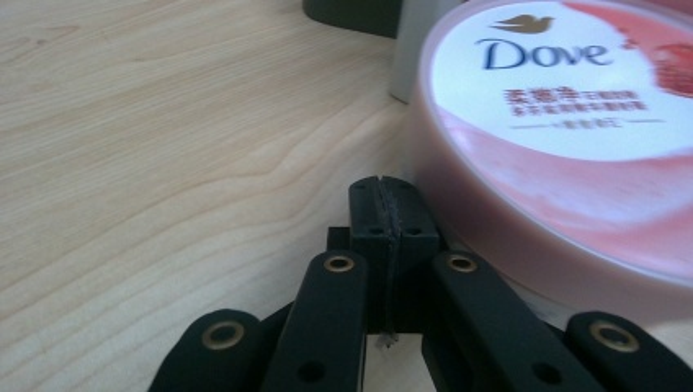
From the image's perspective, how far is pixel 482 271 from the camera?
2.77 inches

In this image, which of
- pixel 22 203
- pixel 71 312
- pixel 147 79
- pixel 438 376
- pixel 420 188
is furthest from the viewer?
pixel 147 79

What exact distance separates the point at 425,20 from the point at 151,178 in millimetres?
134

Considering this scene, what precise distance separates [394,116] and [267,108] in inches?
2.53

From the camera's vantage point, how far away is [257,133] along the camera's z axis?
0.555ft

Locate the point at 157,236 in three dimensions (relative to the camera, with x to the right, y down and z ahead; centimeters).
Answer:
(-7.4, 1.5, 13.8)

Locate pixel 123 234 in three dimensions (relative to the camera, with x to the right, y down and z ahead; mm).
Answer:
(-88, 15, 138)

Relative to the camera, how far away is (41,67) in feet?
0.62

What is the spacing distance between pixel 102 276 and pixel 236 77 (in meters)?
0.12

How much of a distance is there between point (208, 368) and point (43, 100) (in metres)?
0.20

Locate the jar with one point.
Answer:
(572, 139)

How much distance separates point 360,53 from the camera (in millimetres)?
207

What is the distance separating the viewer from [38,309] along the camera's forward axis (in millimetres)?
122

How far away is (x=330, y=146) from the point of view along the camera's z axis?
0.546 feet

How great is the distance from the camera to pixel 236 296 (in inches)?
4.97

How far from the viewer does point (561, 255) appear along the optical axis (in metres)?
0.07

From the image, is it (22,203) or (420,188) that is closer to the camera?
(420,188)

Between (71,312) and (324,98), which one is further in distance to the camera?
(324,98)
